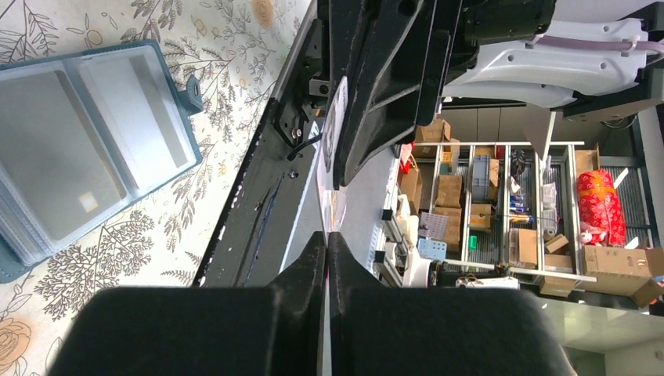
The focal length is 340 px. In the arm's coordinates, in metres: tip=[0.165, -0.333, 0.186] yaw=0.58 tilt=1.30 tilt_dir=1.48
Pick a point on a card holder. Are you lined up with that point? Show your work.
Card holder: at (98, 142)
Where the gripper would land, going straight down: (102, 217)
Offset right in the image ≈ -0.003 m
Offset up in the image ≈ 0.048 m
Image right, in the arm's axes = (cos(yaw), sin(yaw)) = (cos(0.58), sin(0.58)) = (0.836, 0.548)
Image up, in the arm's axes = (-sin(yaw), cos(yaw)) = (-0.548, 0.836)
Move = offset right × image right + offset up × image up = -0.003 × (0.836, 0.548) + 0.048 × (-0.548, 0.836) = (-0.029, 0.038) m
Goal = tip + move = (0.165, -0.333) + (-0.029, 0.038) = (0.136, -0.295) m
Distance to move = √((-0.029)² + 0.038²) = 0.048 m
Lined up (within 0.02 m)? 0.048 ≥ 0.02, so no
